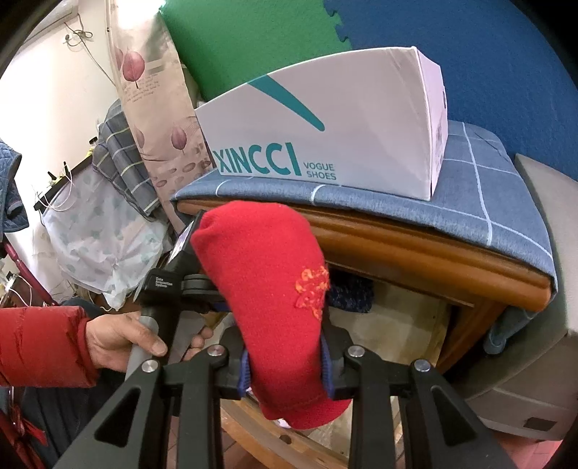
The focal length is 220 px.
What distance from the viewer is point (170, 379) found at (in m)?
0.065

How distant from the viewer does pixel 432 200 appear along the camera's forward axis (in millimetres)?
155

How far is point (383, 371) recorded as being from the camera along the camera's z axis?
6.6 centimetres

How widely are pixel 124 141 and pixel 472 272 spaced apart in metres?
1.251

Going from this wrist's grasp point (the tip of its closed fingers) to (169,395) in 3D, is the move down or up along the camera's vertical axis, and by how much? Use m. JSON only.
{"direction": "down", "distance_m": 0.020}

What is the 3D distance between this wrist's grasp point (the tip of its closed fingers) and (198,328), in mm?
135

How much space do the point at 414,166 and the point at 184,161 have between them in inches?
30.17

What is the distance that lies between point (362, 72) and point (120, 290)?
127.3cm

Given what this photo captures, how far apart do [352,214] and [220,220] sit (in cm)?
11.4

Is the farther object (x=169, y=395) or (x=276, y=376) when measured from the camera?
(x=276, y=376)

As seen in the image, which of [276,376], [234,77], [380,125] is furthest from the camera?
[234,77]

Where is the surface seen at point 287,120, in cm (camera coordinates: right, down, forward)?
(0.2, -12.0, 18.9)

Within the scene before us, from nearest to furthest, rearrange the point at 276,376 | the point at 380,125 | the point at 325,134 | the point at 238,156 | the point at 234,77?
1. the point at 276,376
2. the point at 380,125
3. the point at 325,134
4. the point at 238,156
5. the point at 234,77

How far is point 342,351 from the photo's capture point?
0.273 ft

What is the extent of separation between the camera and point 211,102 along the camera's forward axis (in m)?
0.235

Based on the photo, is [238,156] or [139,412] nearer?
[139,412]

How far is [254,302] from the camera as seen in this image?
0.287ft

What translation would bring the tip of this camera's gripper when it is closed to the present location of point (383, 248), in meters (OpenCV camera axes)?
(0.071, -0.036, 0.028)

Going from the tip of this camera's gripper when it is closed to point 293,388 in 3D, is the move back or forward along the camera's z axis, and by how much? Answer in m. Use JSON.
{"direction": "back", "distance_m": 0.042}

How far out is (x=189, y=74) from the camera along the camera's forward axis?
0.674 meters

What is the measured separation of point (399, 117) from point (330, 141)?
0.219 ft

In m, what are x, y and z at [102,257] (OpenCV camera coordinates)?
(-0.958, 0.048, 0.888)

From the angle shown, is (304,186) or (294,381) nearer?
(294,381)

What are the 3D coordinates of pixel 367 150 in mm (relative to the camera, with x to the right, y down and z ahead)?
(66, -79, 160)

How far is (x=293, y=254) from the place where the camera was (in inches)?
3.64

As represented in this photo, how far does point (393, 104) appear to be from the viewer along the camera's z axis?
0.120m

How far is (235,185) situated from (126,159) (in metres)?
0.944
